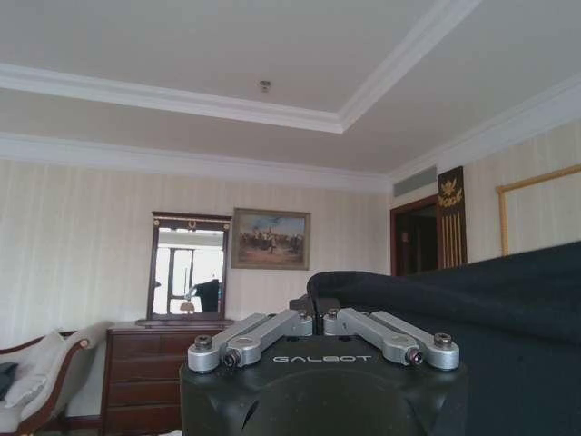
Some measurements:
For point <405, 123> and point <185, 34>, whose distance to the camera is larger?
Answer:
The more distant is point <405, 123>.
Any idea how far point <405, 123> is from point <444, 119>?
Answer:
Close to 0.9 ft.
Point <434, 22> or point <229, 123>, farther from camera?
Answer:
Point <229, 123>, I'd say.
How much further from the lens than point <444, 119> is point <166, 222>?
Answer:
Close to 2.3 ft.
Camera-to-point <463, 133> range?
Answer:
That's 9.5 ft.
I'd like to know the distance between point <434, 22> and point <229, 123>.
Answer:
~5.3 ft
